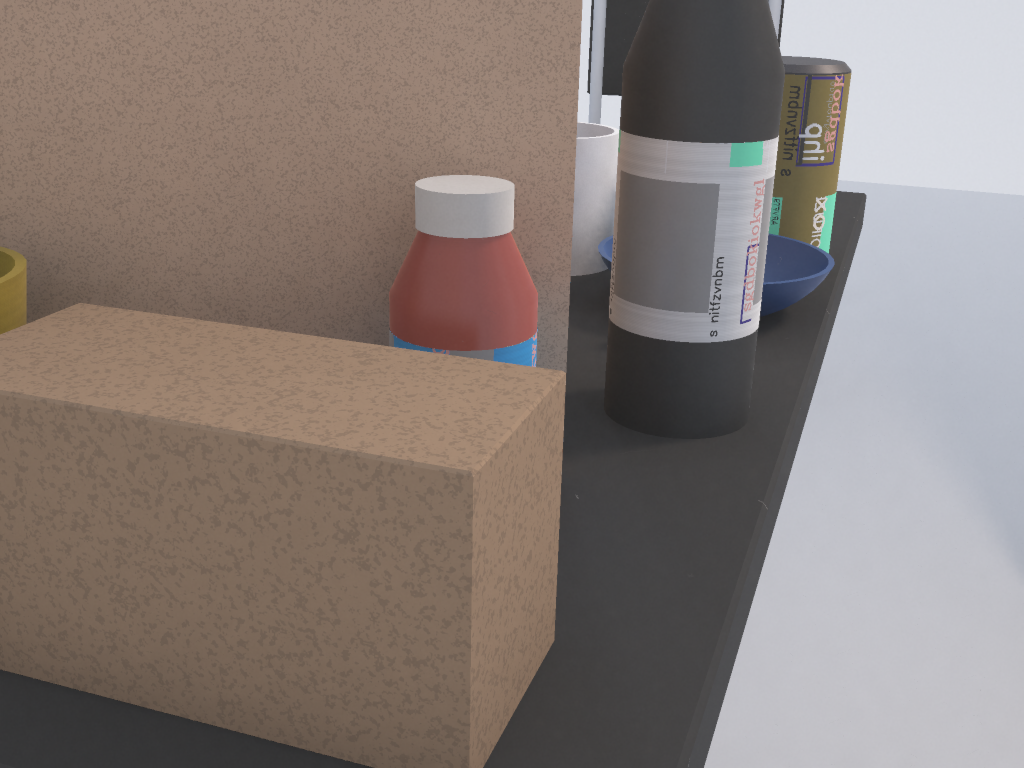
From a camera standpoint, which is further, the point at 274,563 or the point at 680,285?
the point at 680,285

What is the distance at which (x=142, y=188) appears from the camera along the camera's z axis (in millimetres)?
358

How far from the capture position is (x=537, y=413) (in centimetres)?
26.6

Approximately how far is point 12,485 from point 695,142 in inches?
10.00

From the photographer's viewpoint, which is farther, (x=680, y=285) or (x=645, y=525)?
(x=680, y=285)

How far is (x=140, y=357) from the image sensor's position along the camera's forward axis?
0.286 m

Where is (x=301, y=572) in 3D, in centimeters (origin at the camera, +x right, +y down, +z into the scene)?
(-4.6, 4.1, 25.1)

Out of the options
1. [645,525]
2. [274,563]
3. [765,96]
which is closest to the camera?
[274,563]

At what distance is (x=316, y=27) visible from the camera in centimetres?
34.8

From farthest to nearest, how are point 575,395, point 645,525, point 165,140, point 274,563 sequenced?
point 575,395 → point 645,525 → point 165,140 → point 274,563

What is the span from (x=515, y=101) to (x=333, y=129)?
0.058 metres

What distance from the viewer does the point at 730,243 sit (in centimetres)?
42.2

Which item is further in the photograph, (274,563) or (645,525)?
(645,525)

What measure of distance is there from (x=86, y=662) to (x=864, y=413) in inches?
87.69

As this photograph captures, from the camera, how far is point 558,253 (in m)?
0.385

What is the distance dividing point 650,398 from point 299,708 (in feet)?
0.721

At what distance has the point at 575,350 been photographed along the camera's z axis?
0.544 metres

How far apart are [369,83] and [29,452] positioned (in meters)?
0.158

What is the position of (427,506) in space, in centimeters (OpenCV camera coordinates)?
(-1.7, 2.5, 23.4)

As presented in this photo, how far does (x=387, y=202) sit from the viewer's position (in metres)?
0.371

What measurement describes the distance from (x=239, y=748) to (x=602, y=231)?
45.3cm

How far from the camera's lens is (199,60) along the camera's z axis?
347 millimetres

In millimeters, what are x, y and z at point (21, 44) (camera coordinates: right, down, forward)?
(-146, -101, 339)
